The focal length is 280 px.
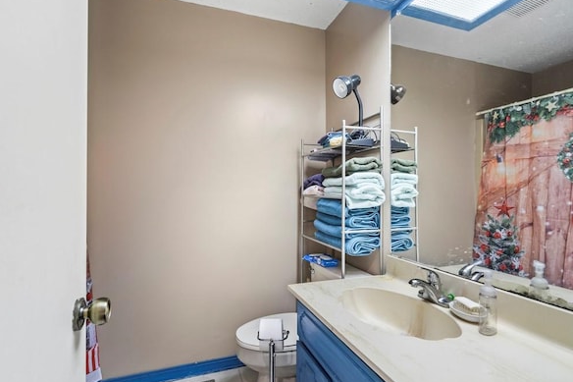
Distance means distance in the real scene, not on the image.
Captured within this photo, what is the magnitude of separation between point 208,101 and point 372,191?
3.93ft

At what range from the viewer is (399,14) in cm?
134

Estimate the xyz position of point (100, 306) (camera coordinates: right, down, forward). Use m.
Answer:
(-0.41, 0.25, 0.60)

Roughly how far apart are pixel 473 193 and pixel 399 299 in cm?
50

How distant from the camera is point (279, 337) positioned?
4.11 feet

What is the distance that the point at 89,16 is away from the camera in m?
1.61

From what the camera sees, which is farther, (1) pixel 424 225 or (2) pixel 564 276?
(1) pixel 424 225

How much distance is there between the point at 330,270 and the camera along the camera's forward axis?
5.17 feet

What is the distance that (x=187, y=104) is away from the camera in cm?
178

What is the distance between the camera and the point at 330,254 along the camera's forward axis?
191cm

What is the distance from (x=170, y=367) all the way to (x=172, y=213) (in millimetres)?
965

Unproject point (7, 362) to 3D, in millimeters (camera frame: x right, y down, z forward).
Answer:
(-346, 213, 342)

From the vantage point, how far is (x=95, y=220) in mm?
1598

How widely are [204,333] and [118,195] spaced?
1.02 meters

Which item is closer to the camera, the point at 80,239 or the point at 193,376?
the point at 80,239

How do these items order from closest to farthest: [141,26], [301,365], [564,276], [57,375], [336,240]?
[57,375], [564,276], [301,365], [336,240], [141,26]

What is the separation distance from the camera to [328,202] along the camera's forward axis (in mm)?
1495

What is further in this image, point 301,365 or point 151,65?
point 151,65

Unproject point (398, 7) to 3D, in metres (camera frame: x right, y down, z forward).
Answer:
(0.54, -0.87, 1.32)

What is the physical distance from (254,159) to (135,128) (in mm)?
740

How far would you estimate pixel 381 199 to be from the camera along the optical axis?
4.41 ft

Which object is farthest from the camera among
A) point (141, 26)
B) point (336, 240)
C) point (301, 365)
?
point (141, 26)

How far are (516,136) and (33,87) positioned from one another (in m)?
1.24
